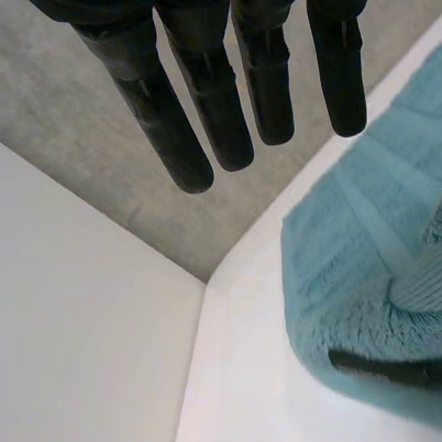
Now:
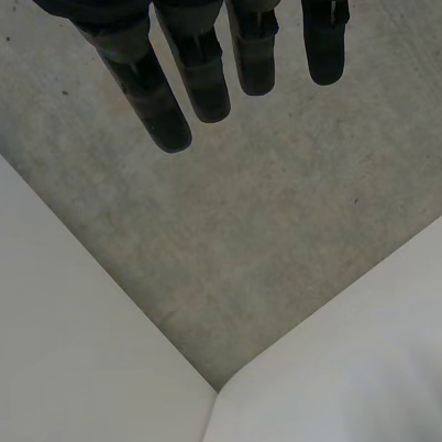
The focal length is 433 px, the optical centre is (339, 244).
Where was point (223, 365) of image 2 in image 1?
[206, 256]
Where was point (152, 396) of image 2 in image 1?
[132, 292]
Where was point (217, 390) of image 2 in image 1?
[205, 282]
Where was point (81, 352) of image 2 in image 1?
[37, 256]
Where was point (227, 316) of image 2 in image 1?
[197, 204]
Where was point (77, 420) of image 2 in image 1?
[47, 320]
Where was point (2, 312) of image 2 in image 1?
out of view
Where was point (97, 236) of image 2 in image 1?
[26, 140]
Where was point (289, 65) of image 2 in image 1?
out of view
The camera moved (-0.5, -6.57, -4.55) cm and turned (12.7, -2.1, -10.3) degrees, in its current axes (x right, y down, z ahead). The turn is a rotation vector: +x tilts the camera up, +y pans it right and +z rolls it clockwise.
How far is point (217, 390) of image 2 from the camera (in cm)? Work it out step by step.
Same point in image 1: (205, 282)
Lens distortion: small
Without the rotation = (205, 282) rotated by (-12.7, 2.1, 10.3) degrees = (204, 356)
Parallax in y = 356 - 390 = -34 px
Pixels from centre = 356 - 244 = 112 px
Depth = (focal length * move down - pixels from centre * move ahead) / parallax = (433 * (-6.57) - 112 * (-4.55)) / (-34) = (-2844.81 - (-509.6)) / (-34) = -2335.21 / (-34) = 68.7 cm
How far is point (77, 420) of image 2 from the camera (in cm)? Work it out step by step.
Same point in image 1: (47, 320)
Lens distortion: small
Without the rotation = (47, 320) rotated by (-12.7, 2.1, 10.3) degrees = (38, 365)
Parallax in y = 365 - 420 = -55 px
Pixels from centre = 365 - 244 = 121 px
Depth = (focal length * move down - pixels from centre * move ahead) / parallax = (433 * (-6.57) - 121 * (-4.55)) / (-55) = (-2844.81 - (-550.55)) / (-55) = -2294.26 / (-55) = 41.7 cm
